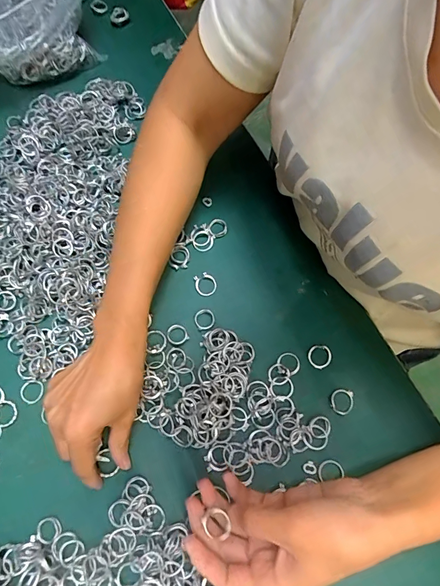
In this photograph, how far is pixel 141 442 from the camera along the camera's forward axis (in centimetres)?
31.7

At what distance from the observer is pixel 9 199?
38.7cm

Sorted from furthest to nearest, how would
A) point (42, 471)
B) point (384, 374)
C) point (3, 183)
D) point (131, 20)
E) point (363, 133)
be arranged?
point (131, 20), point (3, 183), point (384, 374), point (42, 471), point (363, 133)

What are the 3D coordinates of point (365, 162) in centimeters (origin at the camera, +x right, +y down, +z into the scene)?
(8.8, -7.8, 22.6)

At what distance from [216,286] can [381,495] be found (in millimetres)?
225

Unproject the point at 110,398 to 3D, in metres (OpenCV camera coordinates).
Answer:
(-0.084, 0.081, 0.269)

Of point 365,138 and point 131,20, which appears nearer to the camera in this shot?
point 365,138

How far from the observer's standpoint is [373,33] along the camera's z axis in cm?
20.1

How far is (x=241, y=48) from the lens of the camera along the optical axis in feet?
0.86

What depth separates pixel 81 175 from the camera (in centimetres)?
39.9

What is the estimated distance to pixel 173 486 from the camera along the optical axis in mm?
306

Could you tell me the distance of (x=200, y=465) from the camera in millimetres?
312

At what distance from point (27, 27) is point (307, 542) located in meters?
0.57

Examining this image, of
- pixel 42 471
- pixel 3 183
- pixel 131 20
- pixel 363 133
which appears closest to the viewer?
pixel 363 133

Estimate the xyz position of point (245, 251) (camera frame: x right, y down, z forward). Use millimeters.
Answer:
(26, -43, 389)

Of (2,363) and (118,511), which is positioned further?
(2,363)

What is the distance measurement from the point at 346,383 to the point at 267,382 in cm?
7.4

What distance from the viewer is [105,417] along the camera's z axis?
26.7cm

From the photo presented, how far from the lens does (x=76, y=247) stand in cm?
37.1

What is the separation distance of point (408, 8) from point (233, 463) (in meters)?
0.33

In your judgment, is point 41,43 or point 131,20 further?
point 131,20

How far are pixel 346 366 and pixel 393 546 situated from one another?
0.16 metres

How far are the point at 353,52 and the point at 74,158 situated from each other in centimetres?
32.5
